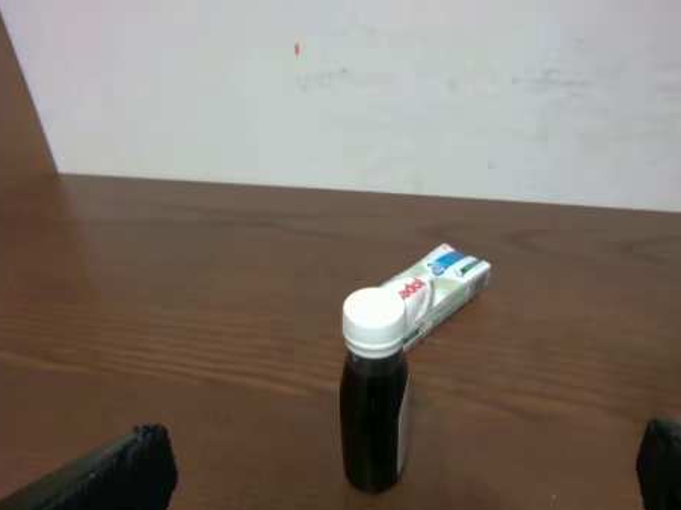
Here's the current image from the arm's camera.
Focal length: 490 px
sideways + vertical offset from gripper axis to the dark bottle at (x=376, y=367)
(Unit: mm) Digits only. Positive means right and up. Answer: (-8, -71)
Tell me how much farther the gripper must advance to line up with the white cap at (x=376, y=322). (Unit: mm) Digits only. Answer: 122
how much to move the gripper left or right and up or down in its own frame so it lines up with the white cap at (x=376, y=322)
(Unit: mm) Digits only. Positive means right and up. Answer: (-7, -48)
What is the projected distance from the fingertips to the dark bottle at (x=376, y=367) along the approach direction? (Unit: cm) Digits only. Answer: 12
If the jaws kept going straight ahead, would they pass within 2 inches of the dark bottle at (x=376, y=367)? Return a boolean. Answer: False
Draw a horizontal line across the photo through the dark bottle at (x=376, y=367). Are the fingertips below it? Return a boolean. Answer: True
